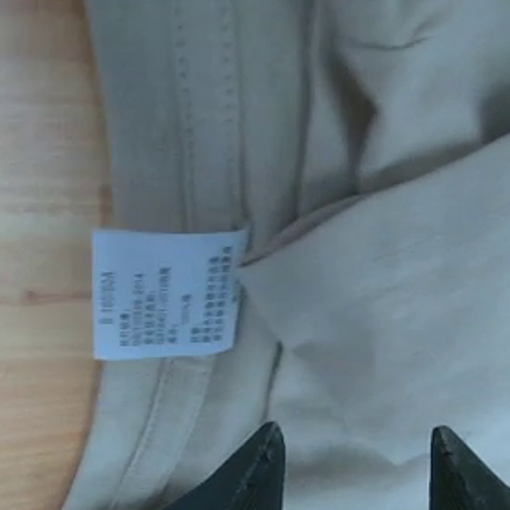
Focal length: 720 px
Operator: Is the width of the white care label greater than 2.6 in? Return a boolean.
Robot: false
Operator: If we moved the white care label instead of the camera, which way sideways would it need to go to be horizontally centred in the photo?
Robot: right
